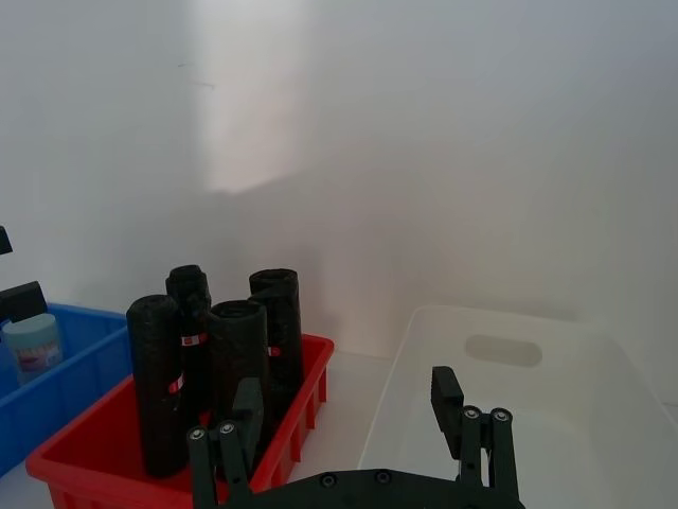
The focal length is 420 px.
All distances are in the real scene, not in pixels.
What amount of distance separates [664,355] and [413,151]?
0.366 meters

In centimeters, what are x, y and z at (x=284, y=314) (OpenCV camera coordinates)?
(-5.0, 5.7, 40.2)

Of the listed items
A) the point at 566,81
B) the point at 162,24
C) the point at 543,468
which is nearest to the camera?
the point at 543,468

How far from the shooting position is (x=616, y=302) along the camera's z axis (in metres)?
0.464

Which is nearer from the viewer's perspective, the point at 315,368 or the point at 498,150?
the point at 315,368

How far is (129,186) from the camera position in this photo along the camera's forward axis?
0.602m

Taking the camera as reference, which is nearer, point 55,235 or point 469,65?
point 469,65

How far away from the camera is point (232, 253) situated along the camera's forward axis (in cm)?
58.8

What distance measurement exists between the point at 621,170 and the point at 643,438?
25.7 cm

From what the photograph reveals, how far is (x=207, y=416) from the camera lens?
45.0 centimetres

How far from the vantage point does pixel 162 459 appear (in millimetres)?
362

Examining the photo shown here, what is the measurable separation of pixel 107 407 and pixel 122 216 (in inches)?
13.49

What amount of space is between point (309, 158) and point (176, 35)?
227mm

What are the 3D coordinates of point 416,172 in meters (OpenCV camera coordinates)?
(0.093, -0.096, 0.483)

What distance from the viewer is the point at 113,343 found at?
47.4 cm

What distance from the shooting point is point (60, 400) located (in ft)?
1.370

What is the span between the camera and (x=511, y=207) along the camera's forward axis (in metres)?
0.465

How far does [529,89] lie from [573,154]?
82mm

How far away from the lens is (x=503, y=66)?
0.425 metres

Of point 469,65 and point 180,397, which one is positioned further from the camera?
point 469,65

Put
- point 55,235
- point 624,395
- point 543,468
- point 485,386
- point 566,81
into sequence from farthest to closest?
point 55,235 > point 485,386 > point 566,81 > point 543,468 > point 624,395

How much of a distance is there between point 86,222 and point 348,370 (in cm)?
46.2

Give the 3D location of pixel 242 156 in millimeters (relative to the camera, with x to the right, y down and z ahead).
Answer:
(-123, -128, 541)
